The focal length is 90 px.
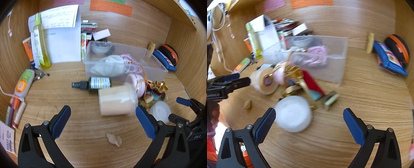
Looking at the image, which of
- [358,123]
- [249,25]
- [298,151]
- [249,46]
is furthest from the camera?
[249,46]

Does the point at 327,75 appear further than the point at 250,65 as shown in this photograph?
No

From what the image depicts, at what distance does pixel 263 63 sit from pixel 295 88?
27.3 centimetres

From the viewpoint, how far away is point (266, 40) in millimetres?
347

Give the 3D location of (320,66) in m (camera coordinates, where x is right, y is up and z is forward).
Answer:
(0.023, 0.039, 0.187)

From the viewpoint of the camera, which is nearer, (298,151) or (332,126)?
(298,151)

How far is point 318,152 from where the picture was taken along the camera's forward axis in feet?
0.35

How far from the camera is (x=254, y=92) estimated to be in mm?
220

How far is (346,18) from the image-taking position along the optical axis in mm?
277

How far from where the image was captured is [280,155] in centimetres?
10.3

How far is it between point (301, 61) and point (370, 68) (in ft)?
0.76

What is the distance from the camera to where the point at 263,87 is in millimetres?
178

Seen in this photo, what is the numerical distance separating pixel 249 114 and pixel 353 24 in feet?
1.67

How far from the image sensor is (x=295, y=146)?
0.382 ft

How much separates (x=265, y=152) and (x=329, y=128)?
5.16 inches

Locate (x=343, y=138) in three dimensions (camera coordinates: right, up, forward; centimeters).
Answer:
(5.7, -9.4, 11.7)

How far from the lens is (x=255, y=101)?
0.639 feet

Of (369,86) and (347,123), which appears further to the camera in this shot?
(369,86)

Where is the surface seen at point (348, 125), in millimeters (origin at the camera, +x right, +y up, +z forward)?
(46, -48, 85)

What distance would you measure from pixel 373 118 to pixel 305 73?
0.551 ft

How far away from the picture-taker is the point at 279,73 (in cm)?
17.9

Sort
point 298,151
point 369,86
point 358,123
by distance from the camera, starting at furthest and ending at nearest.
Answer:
point 369,86 > point 298,151 > point 358,123

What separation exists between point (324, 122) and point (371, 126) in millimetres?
95
